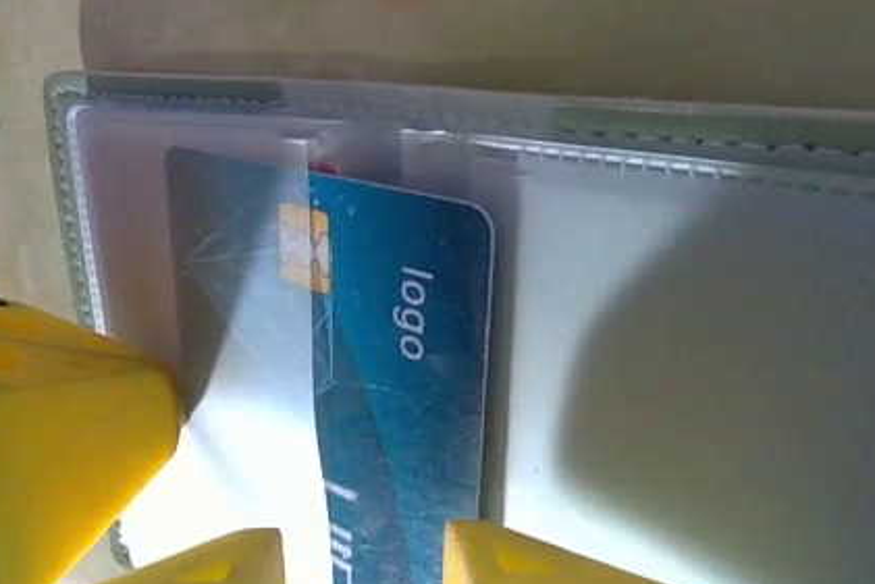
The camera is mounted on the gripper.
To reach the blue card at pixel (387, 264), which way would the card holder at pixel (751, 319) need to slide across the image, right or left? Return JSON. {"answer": "left"}
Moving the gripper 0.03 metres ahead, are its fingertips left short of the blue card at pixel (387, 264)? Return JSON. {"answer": false}
